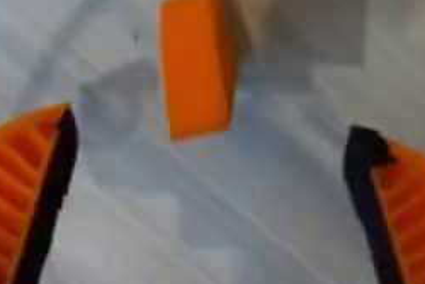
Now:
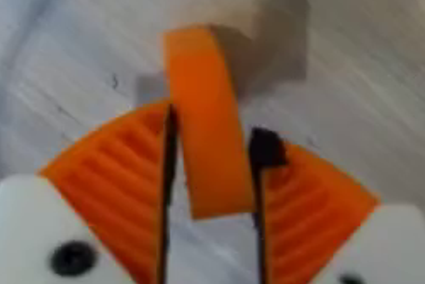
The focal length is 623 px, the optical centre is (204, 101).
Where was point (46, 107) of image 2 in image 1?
[71, 62]
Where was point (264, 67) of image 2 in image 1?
[277, 19]
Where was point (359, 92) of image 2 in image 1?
[367, 42]
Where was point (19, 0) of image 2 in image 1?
out of view
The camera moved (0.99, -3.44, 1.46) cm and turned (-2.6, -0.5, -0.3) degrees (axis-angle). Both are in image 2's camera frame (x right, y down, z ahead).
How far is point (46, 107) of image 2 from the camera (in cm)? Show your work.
In image 1: (71, 62)
Lens distortion: small
Without the rotation = (71, 62) rotated by (2.6, 0.5, 0.3) degrees = (76, 33)
Shift in y = 33 − 107 = -74 px
Pixels from centre = 33 − 101 = -68 px
Depth = (focal length × move down − pixels from centre × move ahead) ÷ shift = (623 × (-3.44) − (-68) × 1.46) ÷ (-74) = (-2143.12 − (-99.28)) ÷ (-74) = -2043.84 ÷ (-74) = 27.6 cm
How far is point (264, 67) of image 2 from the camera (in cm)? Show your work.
In image 1: (277, 19)
Lens distortion: small
Without the rotation = (277, 19) rotated by (2.6, 0.5, 0.3) degrees = (284, -10)
Shift in y = -10 − 67 = -77 px
Pixels from centre = -10 − 101 = -111 px
Depth = (focal length × move down − pixels from centre × move ahead) ÷ shift = (623 × (-3.44) − (-111) × 1.46) ÷ (-77) = (-2143.12 − (-162.06)) ÷ (-77) = -1981.06 ÷ (-77) = 25.7 cm
